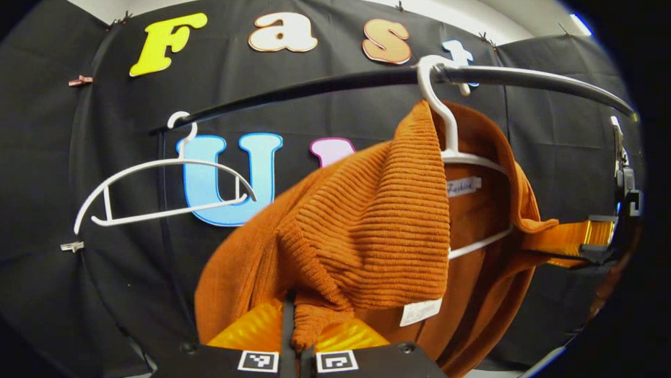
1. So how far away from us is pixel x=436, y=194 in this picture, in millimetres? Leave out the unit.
114
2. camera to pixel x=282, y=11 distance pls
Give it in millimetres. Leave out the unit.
612
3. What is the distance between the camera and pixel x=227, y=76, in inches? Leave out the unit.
23.6
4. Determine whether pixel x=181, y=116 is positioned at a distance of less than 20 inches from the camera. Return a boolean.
true
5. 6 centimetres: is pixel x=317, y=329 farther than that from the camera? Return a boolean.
true
